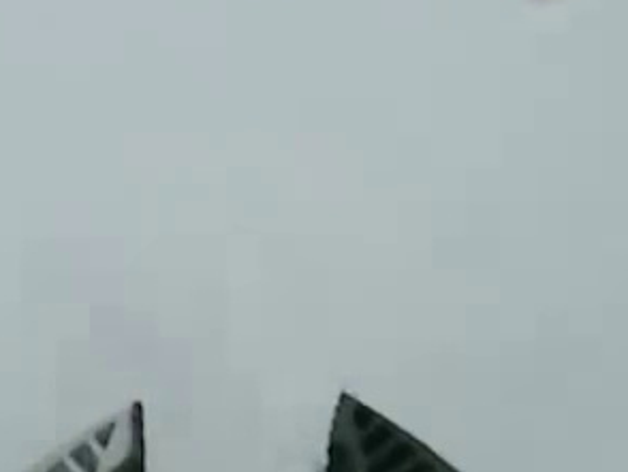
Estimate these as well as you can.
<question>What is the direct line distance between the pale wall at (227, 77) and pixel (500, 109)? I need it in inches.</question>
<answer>approx. 4.9 inches</answer>
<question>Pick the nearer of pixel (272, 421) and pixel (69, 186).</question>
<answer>pixel (69, 186)</answer>
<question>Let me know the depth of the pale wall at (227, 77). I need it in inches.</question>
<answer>approx. 15.9 inches</answer>
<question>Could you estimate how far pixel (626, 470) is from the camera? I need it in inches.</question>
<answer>approx. 21.7 inches</answer>
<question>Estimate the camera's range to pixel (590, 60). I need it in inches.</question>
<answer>approx. 17.4 inches</answer>
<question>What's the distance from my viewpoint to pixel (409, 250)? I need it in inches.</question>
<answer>approx. 18.0 inches</answer>
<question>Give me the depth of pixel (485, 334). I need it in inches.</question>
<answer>approx. 19.2 inches</answer>
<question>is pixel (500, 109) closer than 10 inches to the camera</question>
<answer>no</answer>
